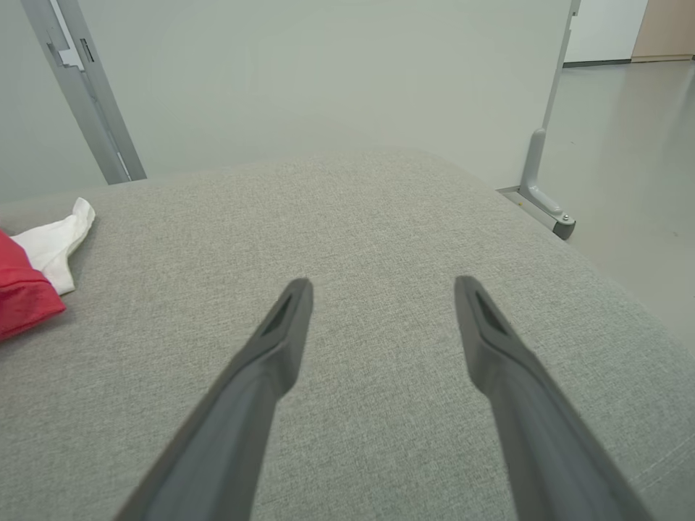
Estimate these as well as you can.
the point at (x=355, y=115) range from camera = 78.3 cm
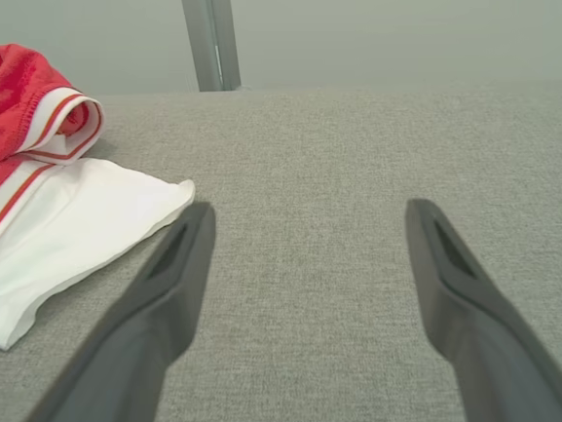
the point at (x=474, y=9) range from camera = 69.1 cm
